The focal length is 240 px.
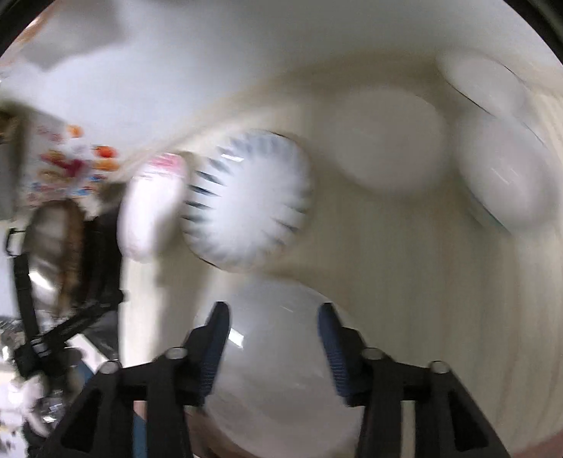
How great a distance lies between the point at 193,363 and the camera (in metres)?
0.069

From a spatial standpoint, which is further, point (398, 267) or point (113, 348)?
point (113, 348)

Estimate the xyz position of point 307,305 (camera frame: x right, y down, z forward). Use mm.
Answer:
(27, 78, 233)

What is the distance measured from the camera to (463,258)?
0.175 meters

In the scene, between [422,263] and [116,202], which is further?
[116,202]

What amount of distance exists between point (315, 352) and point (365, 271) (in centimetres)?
9.6

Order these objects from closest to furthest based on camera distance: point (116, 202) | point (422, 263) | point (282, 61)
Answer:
point (422, 263) → point (282, 61) → point (116, 202)

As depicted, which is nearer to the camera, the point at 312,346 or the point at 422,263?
the point at 422,263

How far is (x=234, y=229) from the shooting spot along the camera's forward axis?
0.301 meters

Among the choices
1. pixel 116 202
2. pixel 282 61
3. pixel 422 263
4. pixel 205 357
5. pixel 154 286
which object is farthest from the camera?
pixel 116 202

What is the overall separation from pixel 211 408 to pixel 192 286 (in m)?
0.179

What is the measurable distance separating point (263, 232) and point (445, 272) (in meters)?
0.205

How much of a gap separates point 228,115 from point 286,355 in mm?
344

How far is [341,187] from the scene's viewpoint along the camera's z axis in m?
0.250

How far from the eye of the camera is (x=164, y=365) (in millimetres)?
63

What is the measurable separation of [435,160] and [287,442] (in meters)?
0.361

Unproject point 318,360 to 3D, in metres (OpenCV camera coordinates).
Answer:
(0.038, 0.133, 0.213)

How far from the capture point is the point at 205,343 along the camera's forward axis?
0.079 metres

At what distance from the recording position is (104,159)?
1.335ft

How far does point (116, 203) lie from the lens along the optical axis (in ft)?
1.694

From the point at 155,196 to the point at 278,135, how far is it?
0.273 m

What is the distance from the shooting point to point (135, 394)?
2.17 inches

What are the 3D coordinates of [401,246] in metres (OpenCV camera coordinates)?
(0.115, 0.015, 0.207)
